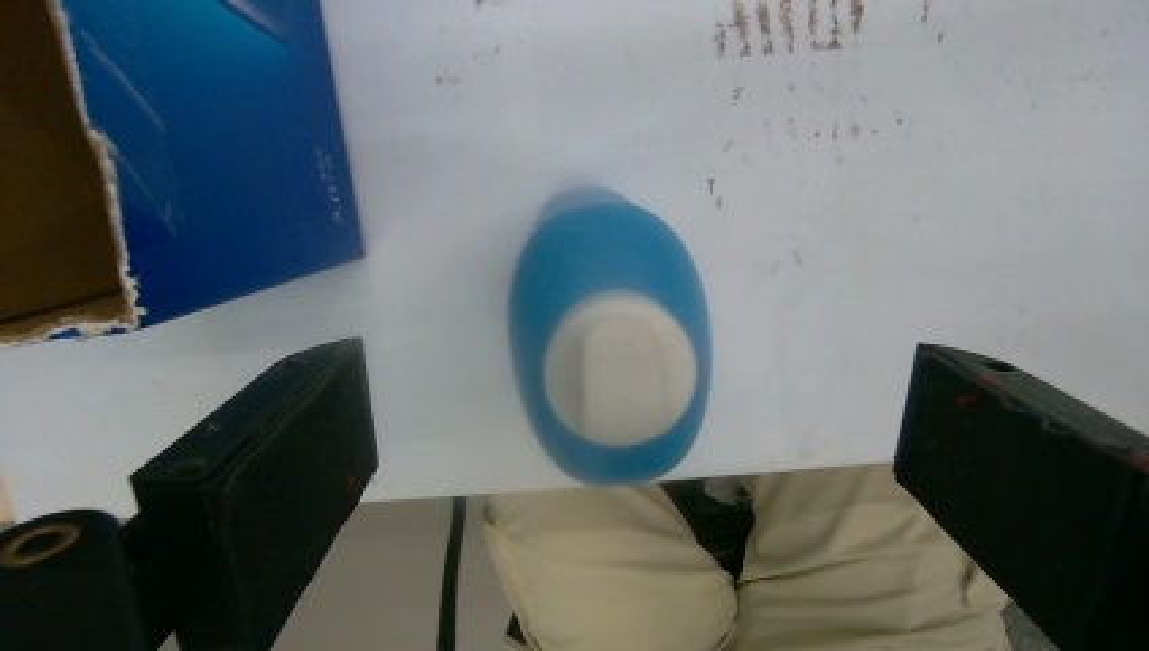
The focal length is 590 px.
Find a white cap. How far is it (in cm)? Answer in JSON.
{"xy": [619, 372], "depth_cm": 11.3}
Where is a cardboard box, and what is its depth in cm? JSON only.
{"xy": [177, 199], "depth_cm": 15.9}
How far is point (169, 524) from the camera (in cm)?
6.0
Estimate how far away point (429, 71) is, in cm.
28.1
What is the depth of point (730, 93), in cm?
28.6
